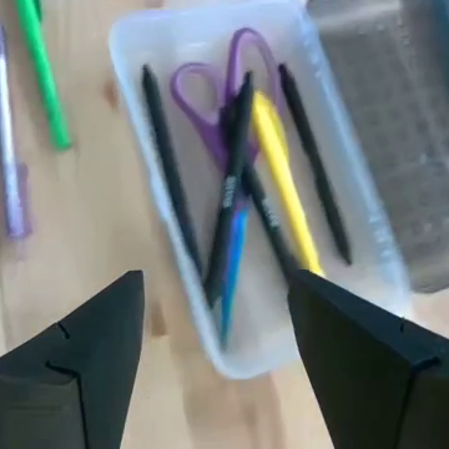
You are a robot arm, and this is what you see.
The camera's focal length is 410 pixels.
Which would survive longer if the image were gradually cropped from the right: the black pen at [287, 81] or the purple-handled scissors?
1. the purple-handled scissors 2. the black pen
1
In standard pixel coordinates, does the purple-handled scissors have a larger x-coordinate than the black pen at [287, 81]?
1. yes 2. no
2
